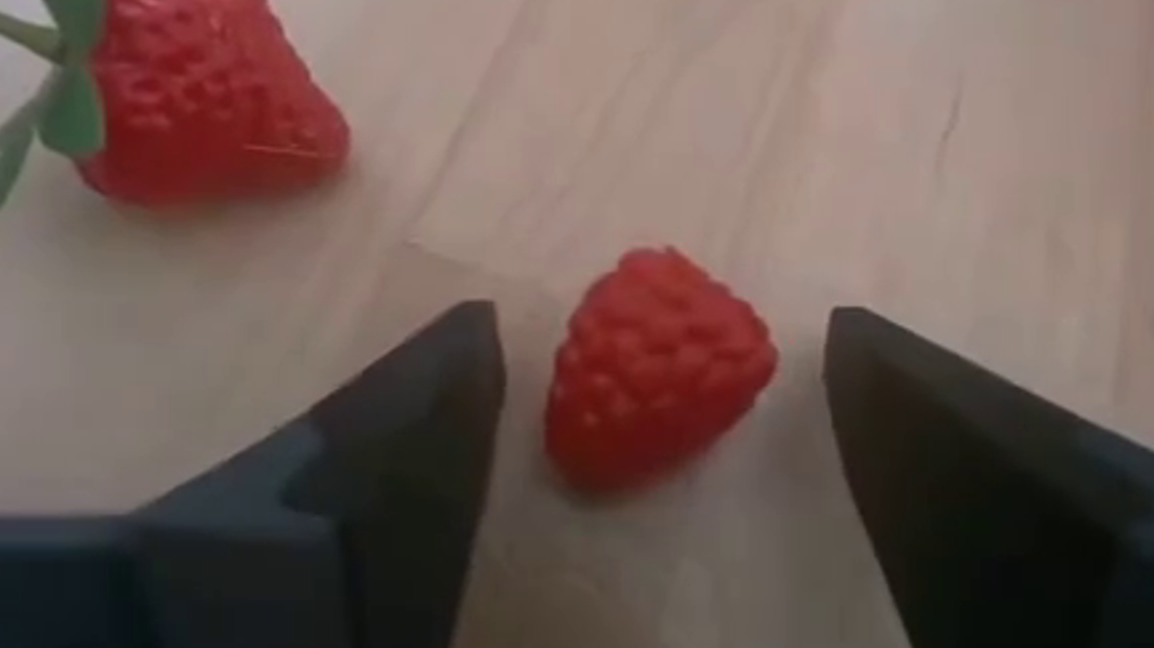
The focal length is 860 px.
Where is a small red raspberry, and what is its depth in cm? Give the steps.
Location: (654, 361)
Edge pixels: (552, 465), (729, 288)
Size in the image = √((729 - 552)² + (465 - 288)²) = 250 px
True size ≈ 2.9 cm
Depth = focal length × true size / size in the image = 860 × 2.9 / 250 = 10.0 cm
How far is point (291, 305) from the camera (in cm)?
11.1
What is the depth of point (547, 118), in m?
0.124
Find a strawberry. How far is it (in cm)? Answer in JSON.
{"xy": [193, 84], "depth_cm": 10.4}
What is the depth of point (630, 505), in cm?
10.2
